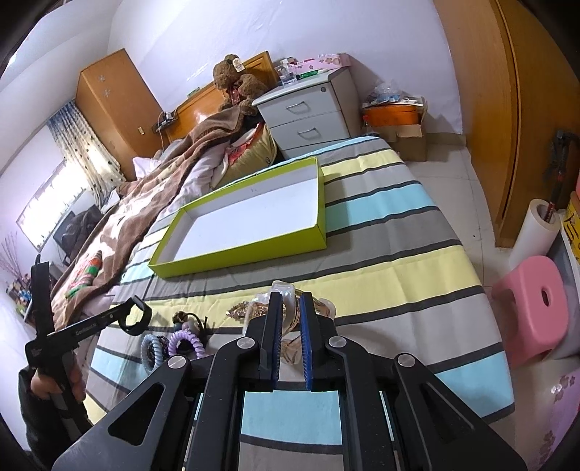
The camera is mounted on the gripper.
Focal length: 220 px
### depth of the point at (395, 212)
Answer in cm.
22.0 centimetres.

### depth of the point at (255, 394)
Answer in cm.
15.3 centimetres.

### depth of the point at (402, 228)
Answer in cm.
20.2 centimetres.

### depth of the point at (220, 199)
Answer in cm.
38.0 centimetres.

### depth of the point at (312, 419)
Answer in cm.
12.4 centimetres.

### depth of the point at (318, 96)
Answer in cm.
79.3 centimetres.

